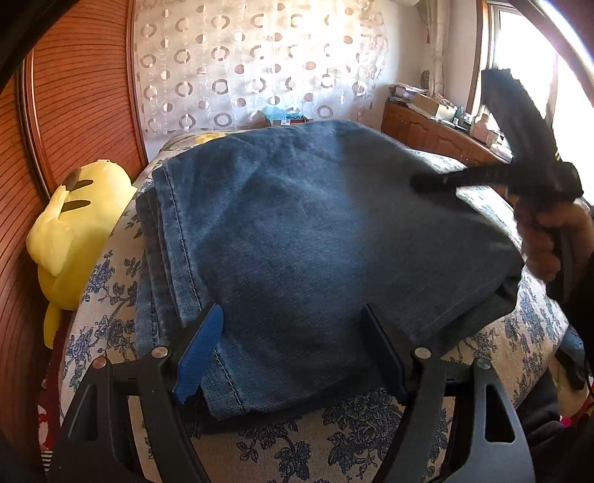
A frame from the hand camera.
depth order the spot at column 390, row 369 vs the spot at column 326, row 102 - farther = the spot at column 326, row 102
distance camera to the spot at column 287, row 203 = 6.0 inches
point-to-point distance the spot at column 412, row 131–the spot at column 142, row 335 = 83.6 inches
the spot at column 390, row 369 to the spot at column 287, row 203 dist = 4.7 inches
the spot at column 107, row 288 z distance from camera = 5.5 inches
